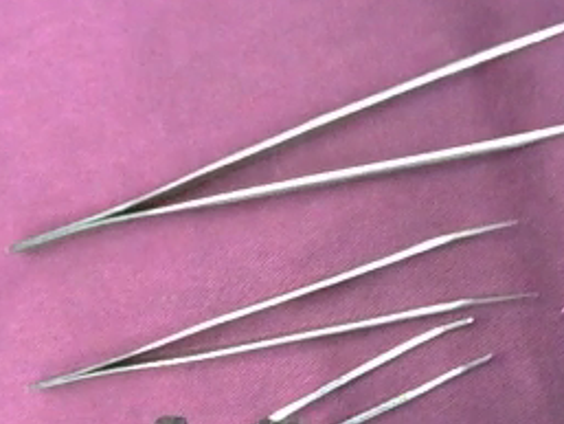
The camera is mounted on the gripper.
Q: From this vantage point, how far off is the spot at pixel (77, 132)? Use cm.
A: approximately 19.8 cm
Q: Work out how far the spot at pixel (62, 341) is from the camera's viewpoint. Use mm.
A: approximately 204 mm
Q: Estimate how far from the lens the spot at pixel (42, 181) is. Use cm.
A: approximately 20.2 cm
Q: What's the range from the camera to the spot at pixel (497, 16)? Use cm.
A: approximately 16.4 cm
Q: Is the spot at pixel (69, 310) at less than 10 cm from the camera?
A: nope
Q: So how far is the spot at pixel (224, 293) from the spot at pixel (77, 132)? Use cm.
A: approximately 5.0 cm
